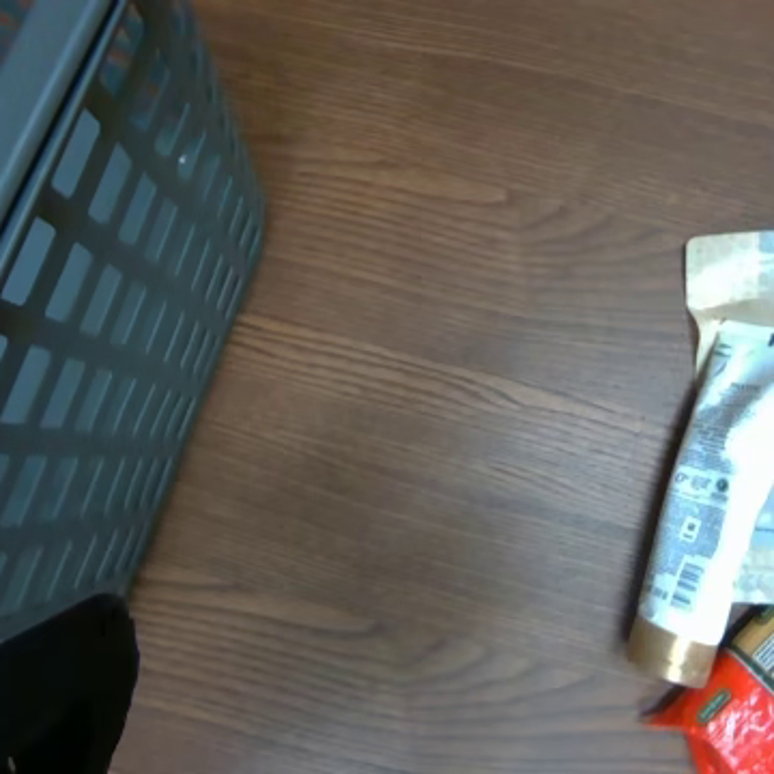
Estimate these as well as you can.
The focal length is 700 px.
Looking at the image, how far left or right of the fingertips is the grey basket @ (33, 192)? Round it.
The side-to-side move that centers the gripper on the grey basket @ (33, 192) is 0.12 m left.
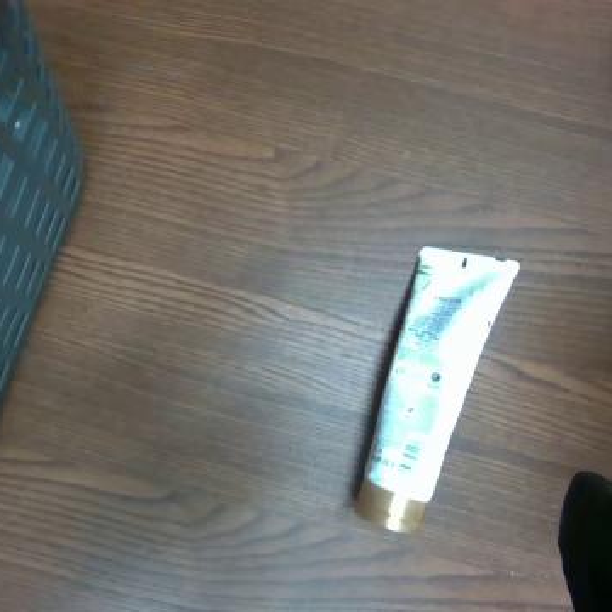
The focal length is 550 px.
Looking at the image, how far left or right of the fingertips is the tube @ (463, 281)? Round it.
The side-to-side move that centers the gripper on the tube @ (463, 281) is 0.15 m right.
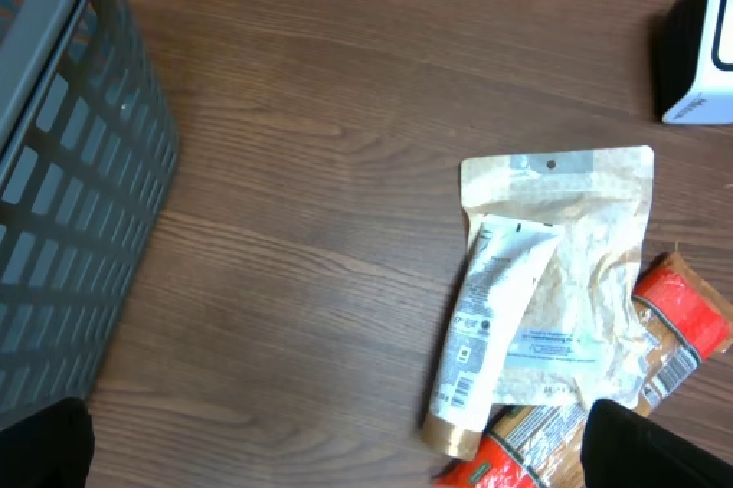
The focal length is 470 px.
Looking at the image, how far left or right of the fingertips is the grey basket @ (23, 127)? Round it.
The side-to-side move that centers the gripper on the grey basket @ (23, 127) is 0.12 m left.
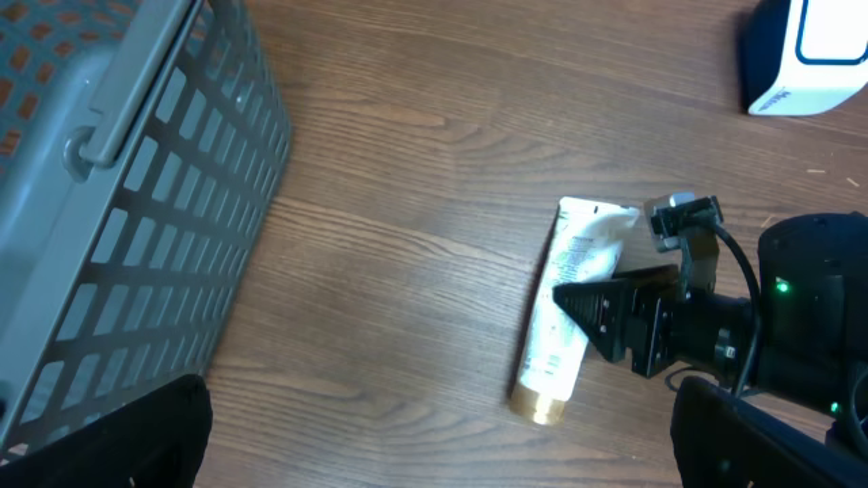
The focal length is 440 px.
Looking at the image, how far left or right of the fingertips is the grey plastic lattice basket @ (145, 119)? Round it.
The side-to-side move that centers the gripper on the grey plastic lattice basket @ (145, 119) is 0.13 m left.
